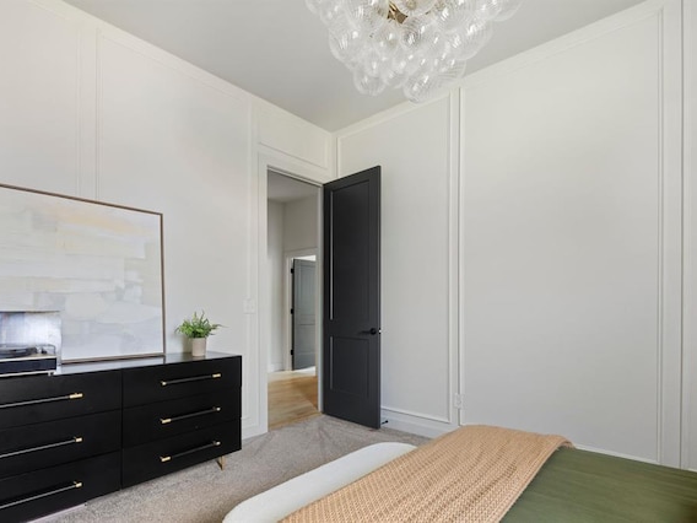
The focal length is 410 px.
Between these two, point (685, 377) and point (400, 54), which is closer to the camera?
point (400, 54)

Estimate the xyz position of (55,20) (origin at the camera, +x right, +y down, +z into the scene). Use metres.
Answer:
(-1.81, -1.49, 2.51)

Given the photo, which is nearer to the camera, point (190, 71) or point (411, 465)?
point (411, 465)

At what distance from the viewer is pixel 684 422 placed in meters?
2.36

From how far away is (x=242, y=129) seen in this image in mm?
3599

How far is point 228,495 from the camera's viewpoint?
93.7 inches

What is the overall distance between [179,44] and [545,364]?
3514 mm

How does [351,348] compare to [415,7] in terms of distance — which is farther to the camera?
[351,348]

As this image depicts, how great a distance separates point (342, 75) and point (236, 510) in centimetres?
314

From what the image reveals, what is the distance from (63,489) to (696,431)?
3427 mm

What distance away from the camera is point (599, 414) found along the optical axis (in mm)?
2641

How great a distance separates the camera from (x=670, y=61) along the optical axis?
248 centimetres

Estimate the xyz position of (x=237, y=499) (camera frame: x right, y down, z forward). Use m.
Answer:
(-0.64, 1.36, 2.33)

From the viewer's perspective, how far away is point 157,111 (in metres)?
3.03

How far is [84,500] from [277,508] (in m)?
1.37

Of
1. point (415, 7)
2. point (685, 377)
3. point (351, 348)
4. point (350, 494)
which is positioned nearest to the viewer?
point (350, 494)

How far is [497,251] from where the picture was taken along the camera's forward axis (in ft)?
10.3

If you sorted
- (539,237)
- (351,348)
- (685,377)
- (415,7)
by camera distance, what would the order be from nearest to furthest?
1. (415,7)
2. (685,377)
3. (539,237)
4. (351,348)

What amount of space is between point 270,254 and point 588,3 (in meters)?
5.52

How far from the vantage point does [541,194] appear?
2954mm

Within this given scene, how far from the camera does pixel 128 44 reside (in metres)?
2.86

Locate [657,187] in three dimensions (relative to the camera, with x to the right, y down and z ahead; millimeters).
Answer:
(1905, -458, 2502)

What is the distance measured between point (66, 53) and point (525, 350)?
144 inches
